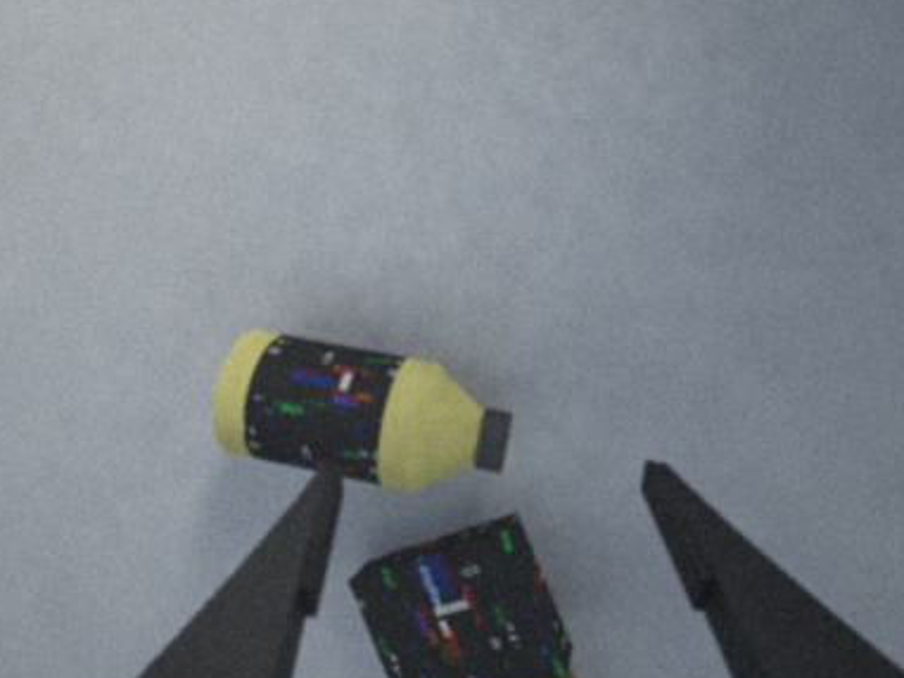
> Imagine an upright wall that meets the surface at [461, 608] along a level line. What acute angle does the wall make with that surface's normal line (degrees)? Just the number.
14
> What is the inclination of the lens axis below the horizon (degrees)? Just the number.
70
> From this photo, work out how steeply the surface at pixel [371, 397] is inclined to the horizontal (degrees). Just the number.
42
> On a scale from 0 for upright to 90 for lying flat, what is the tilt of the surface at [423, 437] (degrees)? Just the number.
51
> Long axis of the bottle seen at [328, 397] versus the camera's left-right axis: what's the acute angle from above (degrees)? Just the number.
7
